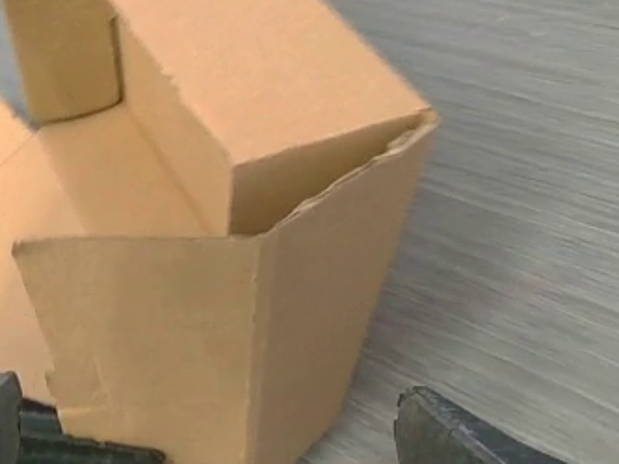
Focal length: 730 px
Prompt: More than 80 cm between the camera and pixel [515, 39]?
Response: no

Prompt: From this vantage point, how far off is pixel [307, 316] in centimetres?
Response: Close to 22.8 cm.

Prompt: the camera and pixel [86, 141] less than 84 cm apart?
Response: yes

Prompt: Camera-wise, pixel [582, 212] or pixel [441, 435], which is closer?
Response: I'd say pixel [441, 435].

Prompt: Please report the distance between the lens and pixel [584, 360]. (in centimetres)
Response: 31.7 cm, roughly.

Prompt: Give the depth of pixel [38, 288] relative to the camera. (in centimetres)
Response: Roughly 18.6 cm.

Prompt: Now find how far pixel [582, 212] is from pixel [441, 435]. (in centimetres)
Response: It's about 25.0 cm.

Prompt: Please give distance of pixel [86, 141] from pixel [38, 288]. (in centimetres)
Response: My estimate is 28.8 cm.

